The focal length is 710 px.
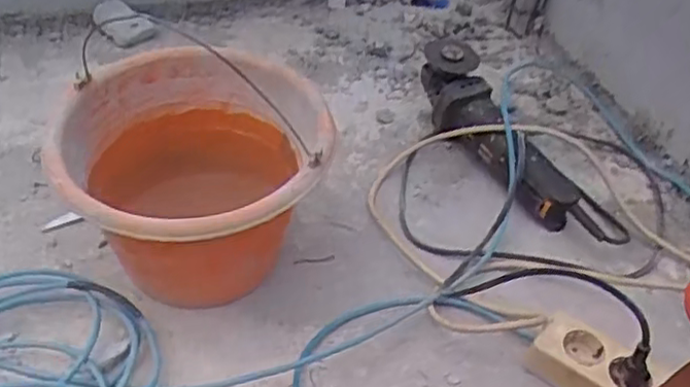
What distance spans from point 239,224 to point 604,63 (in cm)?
66.5

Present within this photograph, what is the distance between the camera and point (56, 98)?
2.995 ft

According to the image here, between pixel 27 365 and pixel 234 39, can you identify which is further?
pixel 234 39

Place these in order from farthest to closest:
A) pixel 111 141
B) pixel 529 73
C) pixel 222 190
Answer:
pixel 529 73
pixel 222 190
pixel 111 141

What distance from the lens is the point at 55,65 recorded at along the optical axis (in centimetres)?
99.0

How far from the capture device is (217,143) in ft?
2.492

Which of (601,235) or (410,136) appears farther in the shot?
(410,136)

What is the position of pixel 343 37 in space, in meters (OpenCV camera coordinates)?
(-0.002, -0.234, 1.066)

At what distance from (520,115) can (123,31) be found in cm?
55.4

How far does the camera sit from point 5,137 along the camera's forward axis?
87.2 cm

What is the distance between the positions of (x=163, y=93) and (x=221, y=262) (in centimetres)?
21.6

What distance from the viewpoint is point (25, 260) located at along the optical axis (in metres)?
0.736

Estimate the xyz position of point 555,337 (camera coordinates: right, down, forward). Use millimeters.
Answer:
(193, 132, 653)

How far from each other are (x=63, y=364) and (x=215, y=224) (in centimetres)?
21.0

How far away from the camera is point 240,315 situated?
69.5 centimetres

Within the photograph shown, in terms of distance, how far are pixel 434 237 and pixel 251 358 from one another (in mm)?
246

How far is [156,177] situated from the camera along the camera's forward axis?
0.753m

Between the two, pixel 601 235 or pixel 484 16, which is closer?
pixel 601 235

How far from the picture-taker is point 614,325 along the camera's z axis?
27.33 inches

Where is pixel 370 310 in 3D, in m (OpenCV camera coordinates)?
(0.025, 0.115, 0.702)

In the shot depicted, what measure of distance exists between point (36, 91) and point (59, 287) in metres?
0.394

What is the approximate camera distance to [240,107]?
74.7 cm

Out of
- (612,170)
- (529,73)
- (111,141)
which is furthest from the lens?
(529,73)
